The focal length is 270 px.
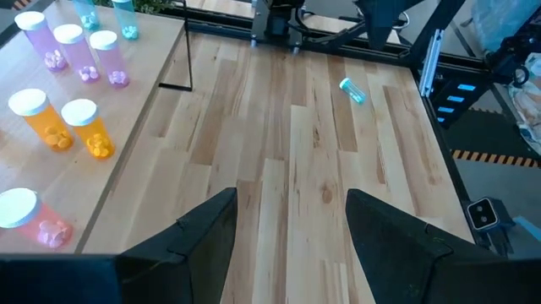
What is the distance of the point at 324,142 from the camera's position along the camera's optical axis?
20.70 inches

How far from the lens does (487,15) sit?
252.7cm

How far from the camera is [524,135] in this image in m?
1.892

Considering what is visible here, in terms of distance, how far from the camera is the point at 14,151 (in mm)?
265

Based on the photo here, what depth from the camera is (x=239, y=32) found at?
2.183ft

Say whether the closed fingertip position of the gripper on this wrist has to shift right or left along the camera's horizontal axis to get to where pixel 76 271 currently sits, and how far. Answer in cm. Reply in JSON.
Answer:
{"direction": "left", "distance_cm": 3.5}

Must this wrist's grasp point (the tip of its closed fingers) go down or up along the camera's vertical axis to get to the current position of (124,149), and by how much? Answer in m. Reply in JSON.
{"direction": "up", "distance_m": 0.025}

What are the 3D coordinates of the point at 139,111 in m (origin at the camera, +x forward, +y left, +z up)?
(0.317, 0.154, 0.051)

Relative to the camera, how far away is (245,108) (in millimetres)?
545

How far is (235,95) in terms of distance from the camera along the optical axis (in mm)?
563

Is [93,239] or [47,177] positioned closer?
[47,177]

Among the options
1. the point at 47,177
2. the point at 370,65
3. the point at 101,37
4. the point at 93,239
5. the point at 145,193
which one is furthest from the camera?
the point at 370,65

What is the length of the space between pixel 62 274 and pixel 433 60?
77.2 centimetres

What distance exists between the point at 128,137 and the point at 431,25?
67.4cm

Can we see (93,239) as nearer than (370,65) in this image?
Yes

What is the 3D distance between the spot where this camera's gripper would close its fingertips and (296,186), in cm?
35.5

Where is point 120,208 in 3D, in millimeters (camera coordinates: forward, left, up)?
(397, 221, -78)

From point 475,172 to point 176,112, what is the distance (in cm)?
189.9

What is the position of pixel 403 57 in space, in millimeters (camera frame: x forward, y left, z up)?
(693, -334, 246)

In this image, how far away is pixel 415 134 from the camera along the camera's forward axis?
57.5cm

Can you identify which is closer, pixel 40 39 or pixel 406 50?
pixel 40 39

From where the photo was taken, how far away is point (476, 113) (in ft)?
6.397

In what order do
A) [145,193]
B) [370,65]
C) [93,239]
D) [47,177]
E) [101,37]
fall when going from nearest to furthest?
[47,177] → [101,37] → [93,239] → [145,193] → [370,65]

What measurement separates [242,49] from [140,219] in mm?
450

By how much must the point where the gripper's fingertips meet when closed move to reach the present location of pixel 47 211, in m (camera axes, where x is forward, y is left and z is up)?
(0.092, 0.177, -0.023)

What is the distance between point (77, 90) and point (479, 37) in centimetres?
327.7

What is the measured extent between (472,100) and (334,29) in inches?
17.40
